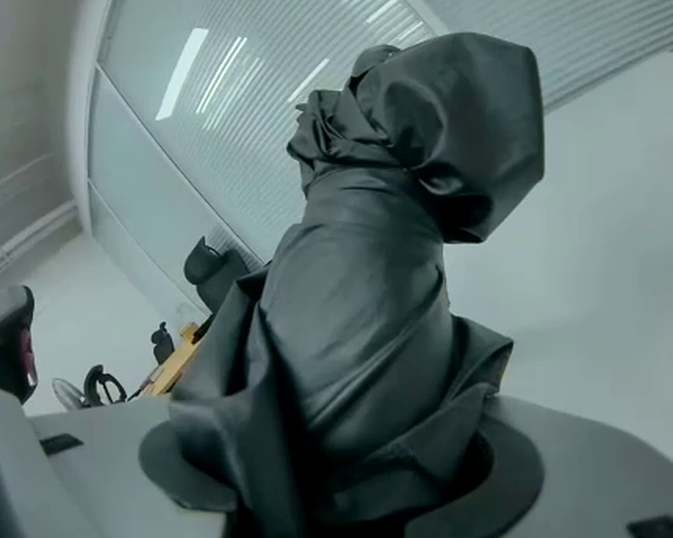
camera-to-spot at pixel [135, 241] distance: 59.1 in
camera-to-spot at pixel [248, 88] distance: 24.3 in
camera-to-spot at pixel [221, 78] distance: 24.3 in
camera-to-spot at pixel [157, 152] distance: 35.3 in
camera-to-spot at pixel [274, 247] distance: 39.6 in
